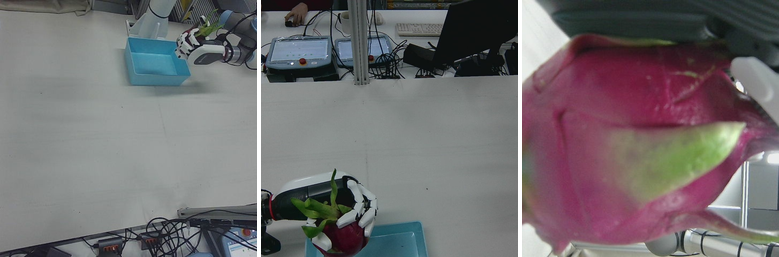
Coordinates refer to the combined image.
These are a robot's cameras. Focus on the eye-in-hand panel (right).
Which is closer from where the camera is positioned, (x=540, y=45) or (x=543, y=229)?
(x=543, y=229)

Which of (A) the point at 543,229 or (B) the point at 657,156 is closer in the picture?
(B) the point at 657,156

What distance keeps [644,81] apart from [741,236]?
90 millimetres

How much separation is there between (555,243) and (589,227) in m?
0.03

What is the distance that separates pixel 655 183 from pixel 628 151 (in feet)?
0.05

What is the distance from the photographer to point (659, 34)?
0.09m

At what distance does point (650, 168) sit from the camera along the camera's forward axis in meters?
0.09

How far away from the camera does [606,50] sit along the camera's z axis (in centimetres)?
9.2

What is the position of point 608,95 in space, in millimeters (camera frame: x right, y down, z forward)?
(-15, -12, 88)

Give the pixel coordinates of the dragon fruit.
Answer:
(633, 156)

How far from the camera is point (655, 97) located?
0.286ft

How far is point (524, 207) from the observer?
0.10 m

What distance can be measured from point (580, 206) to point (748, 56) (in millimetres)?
80

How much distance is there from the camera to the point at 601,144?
0.09 meters

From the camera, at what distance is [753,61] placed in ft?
0.26

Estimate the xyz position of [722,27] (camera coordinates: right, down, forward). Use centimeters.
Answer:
(2.3, -3.3, 7.9)

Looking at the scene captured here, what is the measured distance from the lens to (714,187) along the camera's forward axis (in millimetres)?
99

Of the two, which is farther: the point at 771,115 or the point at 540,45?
the point at 540,45
